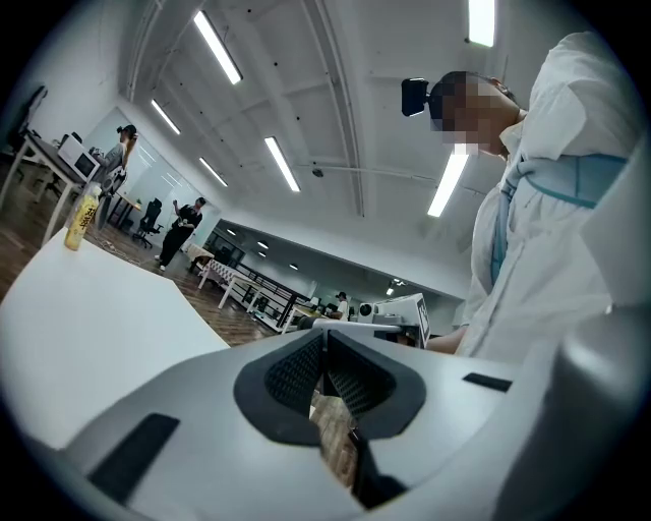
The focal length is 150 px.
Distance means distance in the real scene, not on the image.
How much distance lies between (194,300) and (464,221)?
486.0cm

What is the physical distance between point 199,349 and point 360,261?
3055 millimetres

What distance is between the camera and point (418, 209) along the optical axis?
2.597 meters

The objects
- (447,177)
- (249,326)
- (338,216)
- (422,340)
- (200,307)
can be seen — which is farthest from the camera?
(338,216)

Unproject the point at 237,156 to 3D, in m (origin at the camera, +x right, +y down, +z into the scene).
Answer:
(-2.402, -2.802, 3.434)

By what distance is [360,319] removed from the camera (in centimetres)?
20.5

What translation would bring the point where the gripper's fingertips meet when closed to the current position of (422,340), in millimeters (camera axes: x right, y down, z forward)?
(104, 41, 36)

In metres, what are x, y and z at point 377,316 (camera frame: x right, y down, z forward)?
(0.069, 0.077, 0.188)

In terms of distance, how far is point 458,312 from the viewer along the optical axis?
7.445 ft

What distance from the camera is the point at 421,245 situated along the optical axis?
2.876 meters

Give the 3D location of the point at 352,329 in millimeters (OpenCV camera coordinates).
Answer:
(24, 63, 128)

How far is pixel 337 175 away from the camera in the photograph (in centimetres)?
288.1

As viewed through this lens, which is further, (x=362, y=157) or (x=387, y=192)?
(x=387, y=192)

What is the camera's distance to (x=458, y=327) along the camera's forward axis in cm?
211.0

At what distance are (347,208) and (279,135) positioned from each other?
2.202 metres

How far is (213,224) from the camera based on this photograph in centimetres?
479.8

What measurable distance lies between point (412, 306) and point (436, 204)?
2.135 m

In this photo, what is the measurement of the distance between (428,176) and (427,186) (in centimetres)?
18.5

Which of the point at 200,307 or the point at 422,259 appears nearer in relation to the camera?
the point at 200,307

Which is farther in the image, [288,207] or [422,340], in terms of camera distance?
[288,207]

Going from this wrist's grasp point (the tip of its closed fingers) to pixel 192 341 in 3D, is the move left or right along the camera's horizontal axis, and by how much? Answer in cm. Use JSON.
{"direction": "left", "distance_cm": 39.4}

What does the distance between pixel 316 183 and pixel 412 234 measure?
2416 millimetres

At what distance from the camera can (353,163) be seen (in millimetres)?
2311

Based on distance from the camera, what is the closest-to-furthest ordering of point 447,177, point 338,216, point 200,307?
point 447,177
point 200,307
point 338,216

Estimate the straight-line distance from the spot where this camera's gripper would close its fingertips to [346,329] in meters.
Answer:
0.022

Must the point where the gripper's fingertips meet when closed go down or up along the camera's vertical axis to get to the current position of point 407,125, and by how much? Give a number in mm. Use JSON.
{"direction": "up", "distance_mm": 1775}

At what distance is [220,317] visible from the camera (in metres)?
2.103
